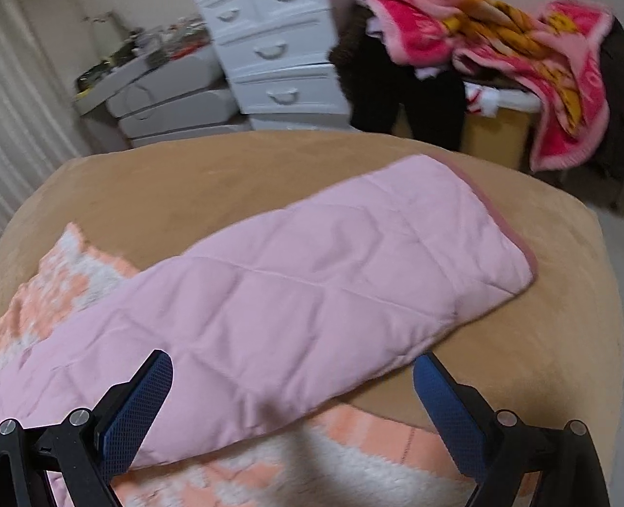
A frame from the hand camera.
Prompt: From the camera, how far is the spot at pixel x=77, y=233? Roughly is fine.
Response: Around 15 inches.

Prompt: the depth at the spot at pixel x=502, y=57? Roughly is fine.
Response: Around 22 inches.

Prompt: Estimate the distance from the camera to the spot at pixel x=374, y=350. Roughly is fine.
Response: Around 6 inches.

Prompt: Which is the far one, the spot at pixel x=166, y=98 or the spot at pixel x=156, y=140?
Response: The spot at pixel x=156, y=140.

